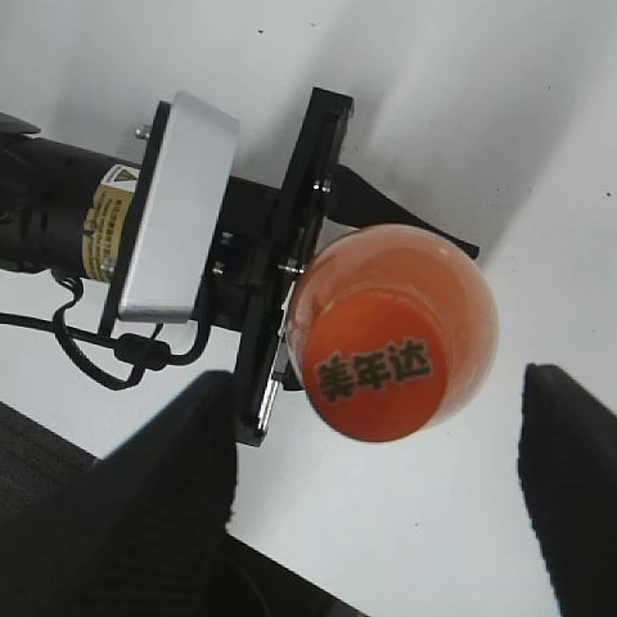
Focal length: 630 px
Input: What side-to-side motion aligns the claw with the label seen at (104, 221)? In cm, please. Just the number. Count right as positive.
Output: -10.8
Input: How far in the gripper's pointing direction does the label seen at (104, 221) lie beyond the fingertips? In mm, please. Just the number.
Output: 147
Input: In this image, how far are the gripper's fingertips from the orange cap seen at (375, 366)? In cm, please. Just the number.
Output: 1.3
